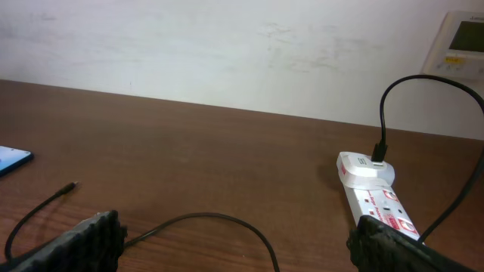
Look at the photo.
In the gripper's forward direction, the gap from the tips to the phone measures 25.3 cm.
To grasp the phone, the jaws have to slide left.
